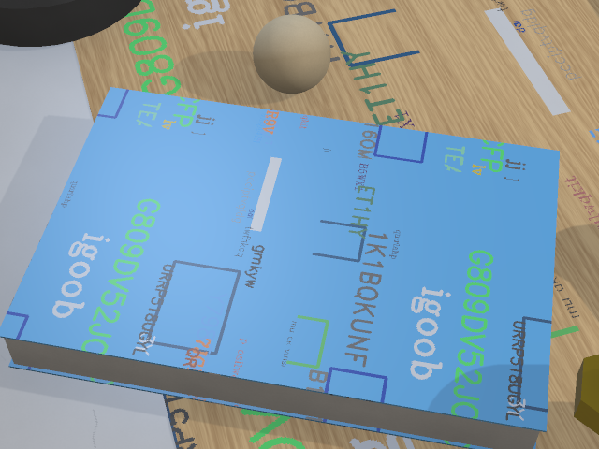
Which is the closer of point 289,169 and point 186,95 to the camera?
point 289,169

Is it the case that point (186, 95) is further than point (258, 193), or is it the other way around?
point (186, 95)

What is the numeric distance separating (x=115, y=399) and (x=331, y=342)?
9.9cm

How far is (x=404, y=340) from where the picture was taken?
440mm

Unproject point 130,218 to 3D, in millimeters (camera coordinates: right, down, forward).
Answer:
(-79, -3, 482)

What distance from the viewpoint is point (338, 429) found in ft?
1.447

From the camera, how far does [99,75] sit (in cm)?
58.3

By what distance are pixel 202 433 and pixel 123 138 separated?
160 millimetres

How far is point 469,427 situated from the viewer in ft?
1.395

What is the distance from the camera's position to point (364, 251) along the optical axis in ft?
1.544

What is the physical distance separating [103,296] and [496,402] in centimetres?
17.5

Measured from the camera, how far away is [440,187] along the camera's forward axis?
0.496 metres

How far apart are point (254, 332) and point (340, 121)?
13.5cm

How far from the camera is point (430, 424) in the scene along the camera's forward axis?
0.429 m

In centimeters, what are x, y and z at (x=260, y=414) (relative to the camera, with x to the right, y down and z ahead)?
(-1.7, 8.3, 44.5)

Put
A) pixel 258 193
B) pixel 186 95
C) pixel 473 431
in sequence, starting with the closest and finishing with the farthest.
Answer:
pixel 473 431 < pixel 258 193 < pixel 186 95

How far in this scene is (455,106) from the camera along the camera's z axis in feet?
1.866
